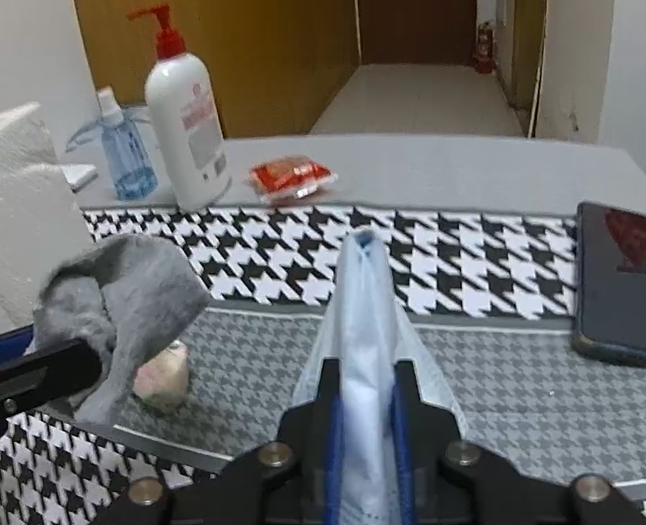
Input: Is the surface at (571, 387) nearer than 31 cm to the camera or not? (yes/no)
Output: yes
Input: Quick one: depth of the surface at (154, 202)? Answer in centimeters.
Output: 43.8 cm
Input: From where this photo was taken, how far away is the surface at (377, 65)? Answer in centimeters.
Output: 355.2 cm
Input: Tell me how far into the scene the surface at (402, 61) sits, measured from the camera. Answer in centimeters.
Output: 352.4 cm
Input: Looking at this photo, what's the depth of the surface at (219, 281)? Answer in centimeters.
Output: 32.1 cm
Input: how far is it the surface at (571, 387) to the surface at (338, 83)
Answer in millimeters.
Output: 3122 mm
